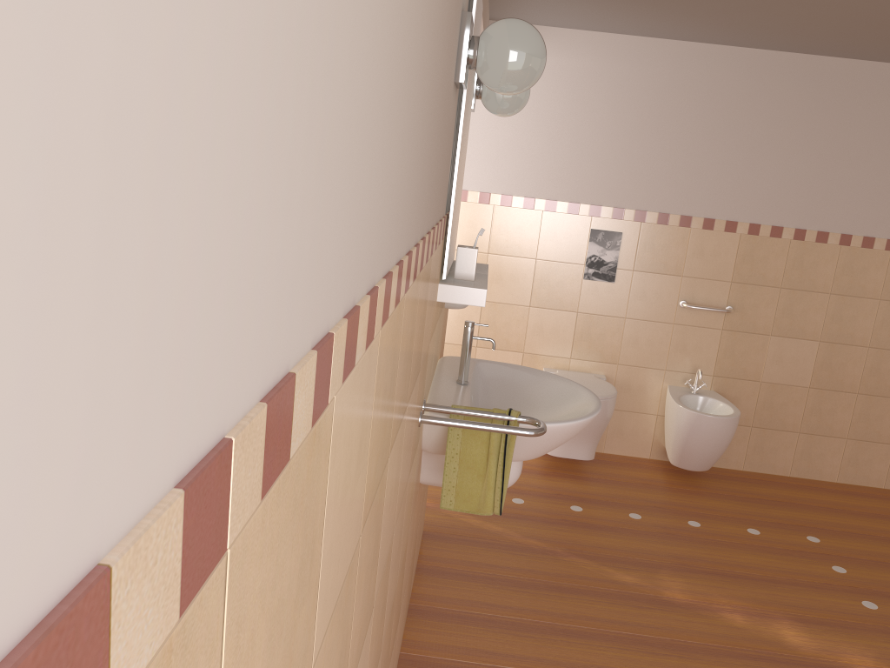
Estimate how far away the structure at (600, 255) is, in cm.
421.4
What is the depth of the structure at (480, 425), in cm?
201.4
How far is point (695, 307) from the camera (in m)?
4.180
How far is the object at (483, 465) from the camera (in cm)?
209.8
